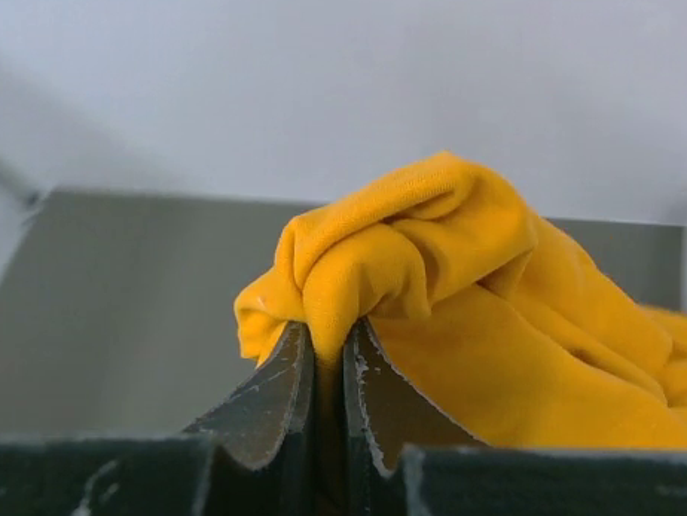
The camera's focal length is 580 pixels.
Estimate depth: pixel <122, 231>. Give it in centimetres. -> Pixel <122, 231> sits about 85.4 cm away.
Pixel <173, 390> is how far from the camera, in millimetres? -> Maybe 694 mm.
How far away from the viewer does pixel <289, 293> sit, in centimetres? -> The depth is 12.9 cm.
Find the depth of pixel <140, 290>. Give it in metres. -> Approximately 0.785 m.
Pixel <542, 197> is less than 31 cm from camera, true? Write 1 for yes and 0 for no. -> 0
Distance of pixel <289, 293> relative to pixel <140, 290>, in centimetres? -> That's roughly 70.7 cm.
